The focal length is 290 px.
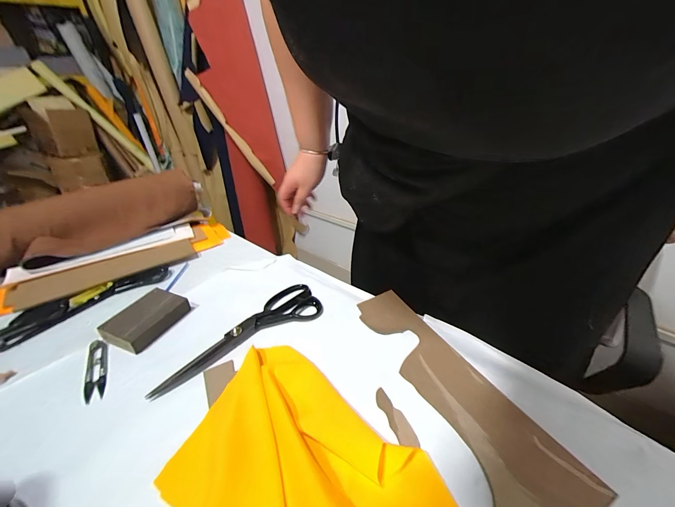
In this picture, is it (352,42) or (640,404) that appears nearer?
(352,42)

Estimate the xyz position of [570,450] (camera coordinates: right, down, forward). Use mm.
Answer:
(220, 185, 277)

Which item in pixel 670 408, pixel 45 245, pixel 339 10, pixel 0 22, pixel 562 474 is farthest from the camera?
pixel 0 22

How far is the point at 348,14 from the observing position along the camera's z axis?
22.0 cm

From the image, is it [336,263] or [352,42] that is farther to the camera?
[336,263]

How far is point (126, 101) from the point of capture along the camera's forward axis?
82.80 inches

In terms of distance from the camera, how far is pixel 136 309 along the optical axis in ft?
1.455

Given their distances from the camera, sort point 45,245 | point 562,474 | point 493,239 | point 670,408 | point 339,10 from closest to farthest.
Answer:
1. point 339,10
2. point 562,474
3. point 493,239
4. point 45,245
5. point 670,408

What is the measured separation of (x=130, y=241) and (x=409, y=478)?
678mm

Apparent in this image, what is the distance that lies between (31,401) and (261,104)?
1.449m

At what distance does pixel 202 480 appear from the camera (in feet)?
0.859

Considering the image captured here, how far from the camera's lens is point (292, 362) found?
372 millimetres

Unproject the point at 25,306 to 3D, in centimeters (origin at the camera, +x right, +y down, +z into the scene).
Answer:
(-53.0, 8.9, 49.8)

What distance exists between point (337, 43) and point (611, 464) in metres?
0.431

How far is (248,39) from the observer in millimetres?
1394

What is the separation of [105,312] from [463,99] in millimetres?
607

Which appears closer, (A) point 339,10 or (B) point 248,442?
(A) point 339,10

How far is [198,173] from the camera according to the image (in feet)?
5.652

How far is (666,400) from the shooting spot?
0.852m

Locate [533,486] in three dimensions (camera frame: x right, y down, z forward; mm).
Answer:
(170, 201, 254)

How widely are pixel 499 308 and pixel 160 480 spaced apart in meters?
0.427

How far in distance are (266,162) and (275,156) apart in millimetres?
72

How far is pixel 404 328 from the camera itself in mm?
422
